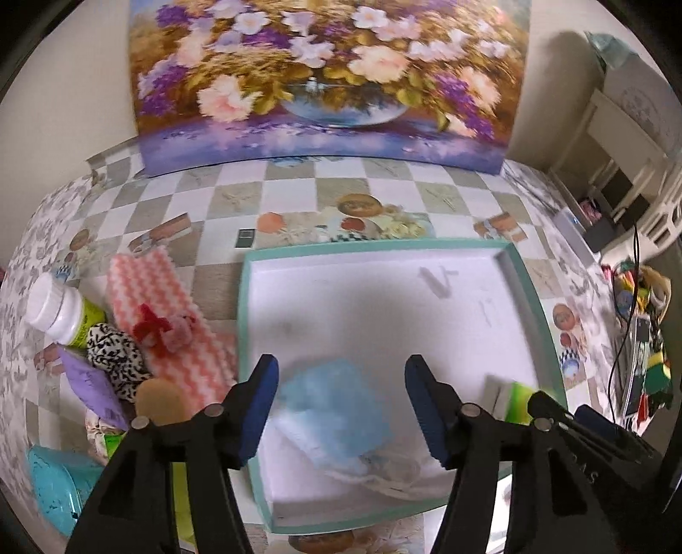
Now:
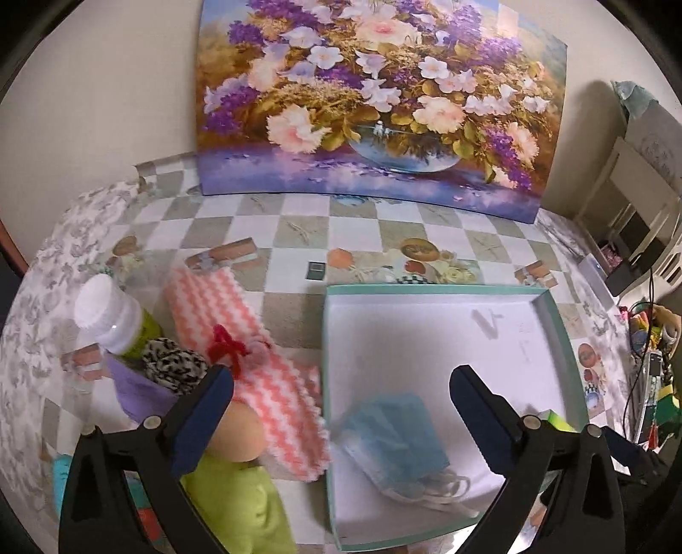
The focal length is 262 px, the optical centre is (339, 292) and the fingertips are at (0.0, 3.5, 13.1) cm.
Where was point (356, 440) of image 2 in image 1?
[287, 413]
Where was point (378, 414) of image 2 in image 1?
[310, 384]
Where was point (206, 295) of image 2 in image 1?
[141, 276]
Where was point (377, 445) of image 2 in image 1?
[310, 418]
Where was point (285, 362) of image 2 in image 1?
[209, 335]
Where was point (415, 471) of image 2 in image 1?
[355, 447]
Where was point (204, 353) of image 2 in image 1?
[132, 334]
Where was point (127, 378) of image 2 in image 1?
[71, 365]
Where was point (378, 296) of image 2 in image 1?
[306, 258]
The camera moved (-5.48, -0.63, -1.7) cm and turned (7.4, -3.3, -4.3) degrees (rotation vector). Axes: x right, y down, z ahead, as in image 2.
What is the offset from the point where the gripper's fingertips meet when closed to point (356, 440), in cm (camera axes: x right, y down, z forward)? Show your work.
Same point in image 1: (287, 413)
Lens distortion: too large to triangulate
Depth by eye ≈ 17.8 cm
Right of the camera ≈ 1.3 cm
Down from the camera ≈ 11.3 cm
Offset = (right, down, depth) - fingertips = (1.3, 11.3, 17.8) - (0.0, 3.5, 13.1) = (1.3, 7.8, 4.7) cm
Would the fingertips close on that exact spot? no
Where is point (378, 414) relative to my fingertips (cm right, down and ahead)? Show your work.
Same point in image 1: (310, 384)
Lens distortion: too large to triangulate
Depth by eye ≈ 19.1 cm
Right of the camera ≈ 3.1 cm
Down from the camera ≈ 9.7 cm
Offset = (right, down, depth) - fingertips = (3.1, 9.7, 19.1) - (0.0, 3.5, 13.1) = (3.1, 6.2, 6.0) cm
Would the fingertips close on that exact spot? no
